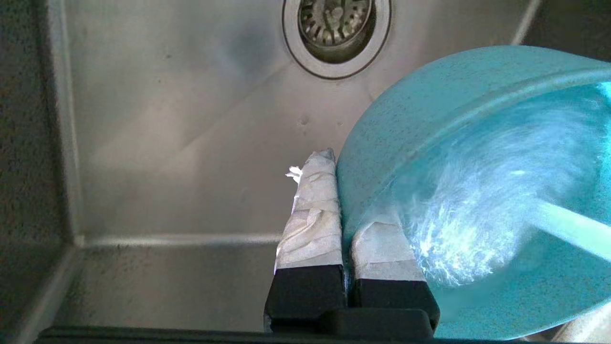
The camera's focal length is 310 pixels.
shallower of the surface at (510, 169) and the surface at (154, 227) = surface at (510, 169)
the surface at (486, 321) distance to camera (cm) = 14.4
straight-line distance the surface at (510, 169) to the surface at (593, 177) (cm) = 3.0
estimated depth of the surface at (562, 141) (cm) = 13.0
